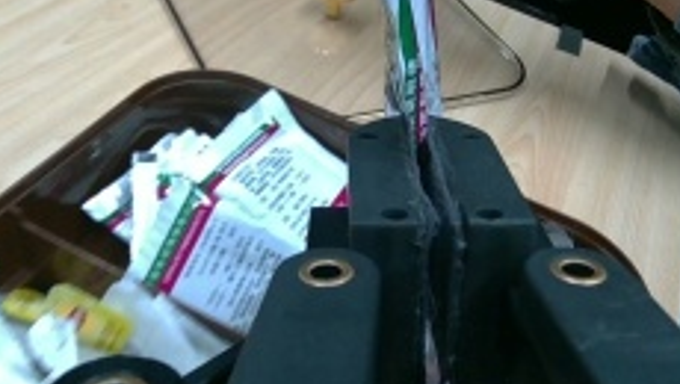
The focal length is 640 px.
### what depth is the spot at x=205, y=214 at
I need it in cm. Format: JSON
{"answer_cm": 28.0}

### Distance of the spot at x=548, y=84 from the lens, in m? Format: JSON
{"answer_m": 0.504}

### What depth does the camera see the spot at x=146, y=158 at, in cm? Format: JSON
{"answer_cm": 30.3}

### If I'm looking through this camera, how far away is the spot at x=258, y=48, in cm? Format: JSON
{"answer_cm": 46.3}

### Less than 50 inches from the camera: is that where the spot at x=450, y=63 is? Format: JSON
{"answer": true}

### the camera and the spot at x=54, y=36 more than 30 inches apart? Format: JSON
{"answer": false}

